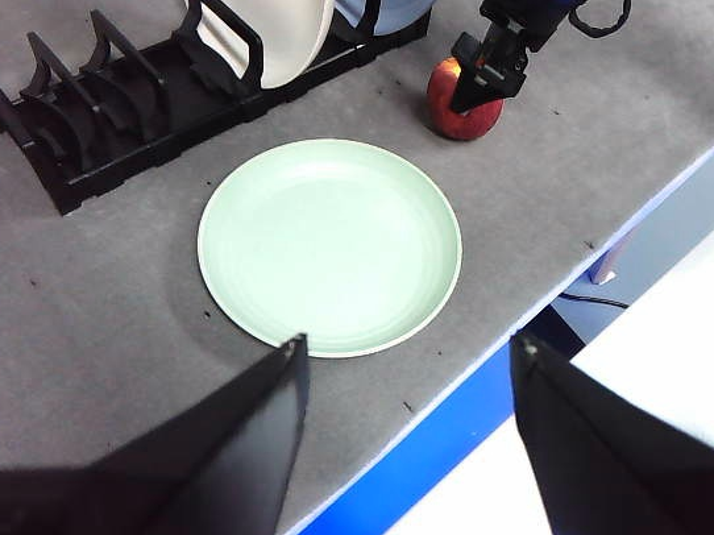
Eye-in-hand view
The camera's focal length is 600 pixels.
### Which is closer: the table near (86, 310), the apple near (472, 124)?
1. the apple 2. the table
2. the table

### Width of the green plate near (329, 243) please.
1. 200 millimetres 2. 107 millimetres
1. 200 millimetres

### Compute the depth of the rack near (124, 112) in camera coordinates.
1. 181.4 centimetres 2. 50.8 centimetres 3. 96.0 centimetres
2. 50.8 centimetres

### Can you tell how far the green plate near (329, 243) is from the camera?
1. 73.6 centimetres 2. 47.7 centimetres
2. 47.7 centimetres

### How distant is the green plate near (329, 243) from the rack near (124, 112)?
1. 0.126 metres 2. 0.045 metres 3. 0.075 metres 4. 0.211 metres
4. 0.211 metres

